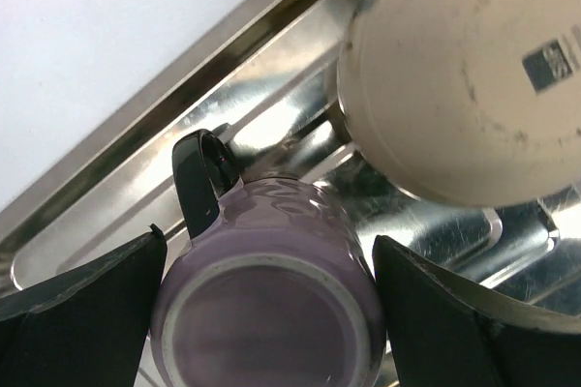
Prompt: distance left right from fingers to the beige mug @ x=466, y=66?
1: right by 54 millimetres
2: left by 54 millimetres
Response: 1

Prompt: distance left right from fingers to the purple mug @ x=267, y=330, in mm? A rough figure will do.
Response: Right by 2 millimetres.

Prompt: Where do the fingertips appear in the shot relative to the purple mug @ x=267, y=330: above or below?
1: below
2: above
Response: 2

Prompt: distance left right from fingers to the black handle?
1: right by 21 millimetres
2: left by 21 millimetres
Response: 2

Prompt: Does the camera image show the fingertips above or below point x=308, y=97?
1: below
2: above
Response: 1

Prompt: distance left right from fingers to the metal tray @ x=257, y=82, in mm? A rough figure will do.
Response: Left by 8 millimetres.

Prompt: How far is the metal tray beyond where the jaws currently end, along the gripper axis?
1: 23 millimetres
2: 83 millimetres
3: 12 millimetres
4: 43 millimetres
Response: 2

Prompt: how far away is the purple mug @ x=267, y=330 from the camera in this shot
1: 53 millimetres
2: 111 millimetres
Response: 2

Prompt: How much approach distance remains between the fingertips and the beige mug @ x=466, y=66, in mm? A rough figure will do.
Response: 10 millimetres.

